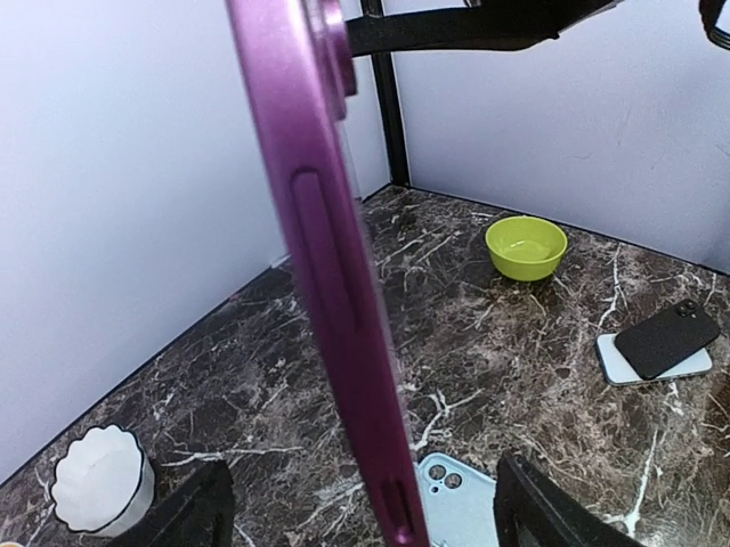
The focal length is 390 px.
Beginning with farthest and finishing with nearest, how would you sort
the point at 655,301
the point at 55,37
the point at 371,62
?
the point at 371,62 → the point at 655,301 → the point at 55,37

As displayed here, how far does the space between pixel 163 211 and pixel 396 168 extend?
51.9 centimetres

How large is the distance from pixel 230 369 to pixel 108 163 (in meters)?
0.315

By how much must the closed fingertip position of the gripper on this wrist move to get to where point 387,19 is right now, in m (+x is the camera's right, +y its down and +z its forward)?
(0.006, -0.124, 0.000)

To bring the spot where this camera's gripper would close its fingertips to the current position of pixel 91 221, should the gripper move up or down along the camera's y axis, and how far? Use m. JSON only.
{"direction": "up", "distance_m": 0.123}

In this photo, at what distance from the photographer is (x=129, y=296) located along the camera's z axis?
0.495m

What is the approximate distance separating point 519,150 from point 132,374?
0.747 metres

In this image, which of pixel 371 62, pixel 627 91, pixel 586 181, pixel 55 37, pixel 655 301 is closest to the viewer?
pixel 55 37

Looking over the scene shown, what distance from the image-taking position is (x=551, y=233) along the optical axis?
0.502m

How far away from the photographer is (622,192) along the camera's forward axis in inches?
21.38

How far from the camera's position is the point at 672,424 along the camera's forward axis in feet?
0.938

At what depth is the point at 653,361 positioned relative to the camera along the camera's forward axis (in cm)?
33.6

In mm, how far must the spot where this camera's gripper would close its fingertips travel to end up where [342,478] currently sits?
281

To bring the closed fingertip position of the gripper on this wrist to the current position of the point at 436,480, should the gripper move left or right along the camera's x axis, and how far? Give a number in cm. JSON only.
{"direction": "right", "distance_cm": 7.0}

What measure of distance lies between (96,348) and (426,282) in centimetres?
48.4

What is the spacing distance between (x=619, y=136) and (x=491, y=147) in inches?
9.80

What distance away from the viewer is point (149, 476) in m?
0.340

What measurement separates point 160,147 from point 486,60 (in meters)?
0.543

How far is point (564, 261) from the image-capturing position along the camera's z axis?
51.4 cm

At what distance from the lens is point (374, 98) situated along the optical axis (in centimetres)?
75.3

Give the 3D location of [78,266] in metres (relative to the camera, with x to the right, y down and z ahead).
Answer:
(-0.366, -0.012, 0.427)

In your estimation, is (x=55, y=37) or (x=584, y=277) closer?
(x=55, y=37)

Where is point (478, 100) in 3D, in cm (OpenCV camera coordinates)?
(22.3, -31.8, 64.3)

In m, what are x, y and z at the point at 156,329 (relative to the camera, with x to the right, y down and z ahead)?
(-0.303, 0.084, 0.541)

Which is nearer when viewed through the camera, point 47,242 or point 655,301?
point 47,242

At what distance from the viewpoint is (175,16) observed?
0.416 meters

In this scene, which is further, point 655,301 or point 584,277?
point 584,277
